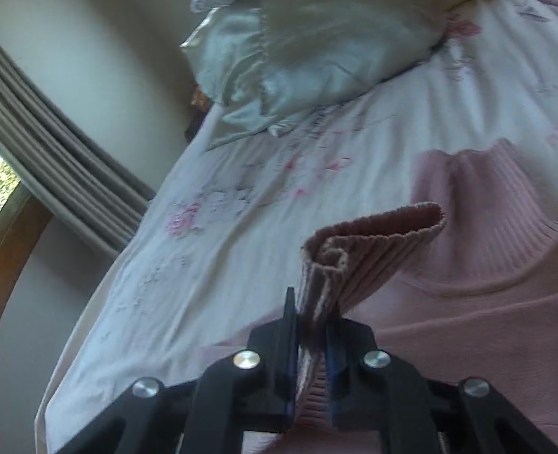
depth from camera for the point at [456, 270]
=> Depth: 0.271 m.
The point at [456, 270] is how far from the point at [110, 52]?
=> Best guess: 1.866 m.
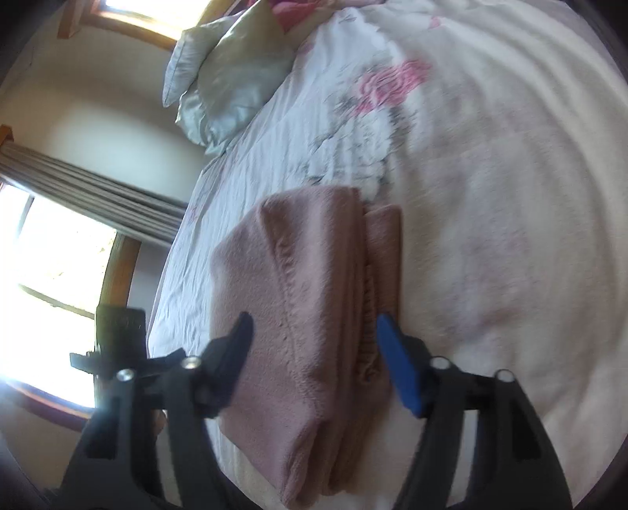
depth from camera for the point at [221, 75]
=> Depth: 0.606 m.
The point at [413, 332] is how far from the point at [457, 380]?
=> Best guess: 0.085 m.
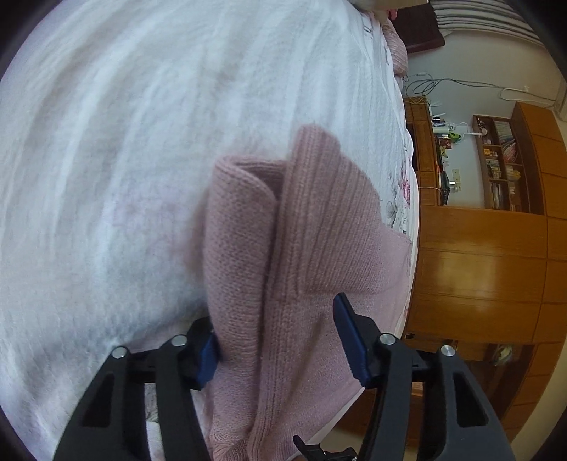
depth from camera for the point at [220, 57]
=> Depth: 0.082 m.
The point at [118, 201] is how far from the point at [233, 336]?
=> Best guess: 0.068 m.
